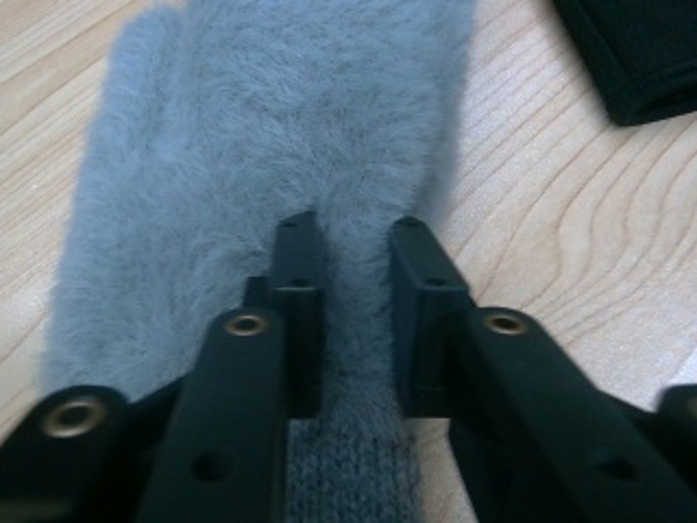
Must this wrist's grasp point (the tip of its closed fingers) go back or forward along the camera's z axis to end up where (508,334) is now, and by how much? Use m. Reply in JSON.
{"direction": "back", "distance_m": 0.039}

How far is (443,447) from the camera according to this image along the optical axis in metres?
0.100

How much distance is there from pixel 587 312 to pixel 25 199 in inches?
6.15

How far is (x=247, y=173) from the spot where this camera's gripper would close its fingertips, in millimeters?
35

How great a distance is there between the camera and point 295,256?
0.089 meters

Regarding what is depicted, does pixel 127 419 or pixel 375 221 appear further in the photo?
pixel 375 221

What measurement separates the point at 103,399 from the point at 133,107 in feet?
0.293

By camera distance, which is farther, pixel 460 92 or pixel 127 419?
pixel 460 92

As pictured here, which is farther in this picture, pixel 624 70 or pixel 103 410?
pixel 624 70

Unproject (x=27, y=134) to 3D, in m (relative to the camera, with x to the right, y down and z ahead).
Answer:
(-0.100, -0.040, 0.140)

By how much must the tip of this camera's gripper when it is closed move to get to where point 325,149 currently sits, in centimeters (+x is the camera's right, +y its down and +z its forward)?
(-0.8, -2.9, 0.3)

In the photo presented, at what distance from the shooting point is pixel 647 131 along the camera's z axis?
128mm

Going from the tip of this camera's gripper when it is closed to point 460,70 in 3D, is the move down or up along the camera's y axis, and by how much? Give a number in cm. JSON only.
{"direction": "up", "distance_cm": 5.3}

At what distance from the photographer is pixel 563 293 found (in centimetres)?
11.7

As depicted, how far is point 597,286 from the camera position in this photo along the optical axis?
117mm

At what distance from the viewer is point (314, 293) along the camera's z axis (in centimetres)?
7.8

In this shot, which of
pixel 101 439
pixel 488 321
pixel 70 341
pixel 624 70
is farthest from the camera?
pixel 624 70

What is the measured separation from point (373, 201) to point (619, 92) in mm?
69

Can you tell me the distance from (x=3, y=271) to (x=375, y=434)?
0.373 ft

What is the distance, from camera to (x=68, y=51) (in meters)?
0.148

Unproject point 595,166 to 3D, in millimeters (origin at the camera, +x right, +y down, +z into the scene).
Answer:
(63, -24, 126)

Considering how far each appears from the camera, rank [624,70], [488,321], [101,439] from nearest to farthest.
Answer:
[101,439]
[488,321]
[624,70]

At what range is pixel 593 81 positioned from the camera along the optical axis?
133 millimetres

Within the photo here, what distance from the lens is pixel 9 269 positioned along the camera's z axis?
127mm

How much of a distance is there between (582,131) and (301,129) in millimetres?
74

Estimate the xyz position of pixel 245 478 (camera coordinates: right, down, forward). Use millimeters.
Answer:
(-11, 22, 48)

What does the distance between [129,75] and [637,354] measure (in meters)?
0.146
